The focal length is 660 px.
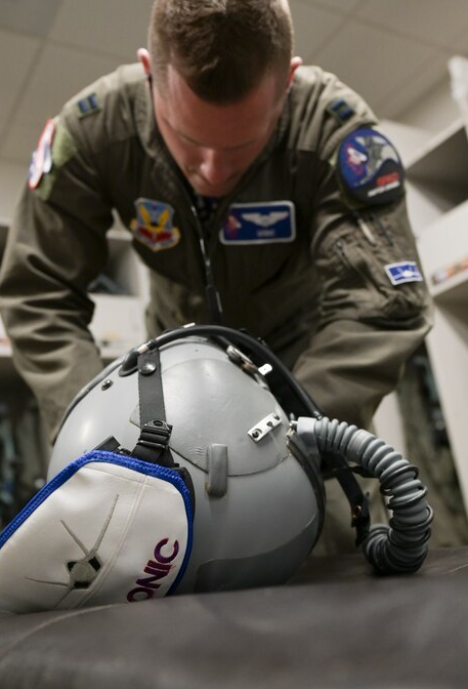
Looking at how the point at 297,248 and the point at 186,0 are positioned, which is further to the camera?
the point at 297,248

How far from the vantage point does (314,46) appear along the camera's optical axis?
8.34ft

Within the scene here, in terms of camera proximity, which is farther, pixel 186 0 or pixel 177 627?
pixel 186 0

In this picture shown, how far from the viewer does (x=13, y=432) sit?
2514 mm

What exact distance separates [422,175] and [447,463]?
101 centimetres

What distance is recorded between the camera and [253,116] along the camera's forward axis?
2.75 feet

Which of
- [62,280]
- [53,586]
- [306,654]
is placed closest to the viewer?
[306,654]

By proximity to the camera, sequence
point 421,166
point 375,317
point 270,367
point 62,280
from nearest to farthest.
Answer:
point 270,367 < point 375,317 < point 62,280 < point 421,166

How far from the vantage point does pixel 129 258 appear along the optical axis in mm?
2596

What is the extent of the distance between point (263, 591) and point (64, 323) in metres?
0.66

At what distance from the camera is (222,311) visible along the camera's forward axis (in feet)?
3.74

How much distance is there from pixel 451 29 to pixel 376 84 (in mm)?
387

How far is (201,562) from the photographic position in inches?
22.8

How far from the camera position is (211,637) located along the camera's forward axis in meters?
0.34

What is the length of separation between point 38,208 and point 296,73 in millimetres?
473

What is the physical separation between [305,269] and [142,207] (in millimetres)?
299

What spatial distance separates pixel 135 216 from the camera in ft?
3.58

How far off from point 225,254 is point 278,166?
0.55ft

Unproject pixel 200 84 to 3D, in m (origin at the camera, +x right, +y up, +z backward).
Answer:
(-0.04, 0.32, -0.80)

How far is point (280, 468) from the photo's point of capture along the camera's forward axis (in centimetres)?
61

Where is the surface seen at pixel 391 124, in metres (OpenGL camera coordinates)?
(0.57, 0.79, -2.36)

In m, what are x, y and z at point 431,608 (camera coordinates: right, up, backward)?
(0.11, -0.15, -0.39)

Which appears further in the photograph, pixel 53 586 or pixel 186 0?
pixel 186 0
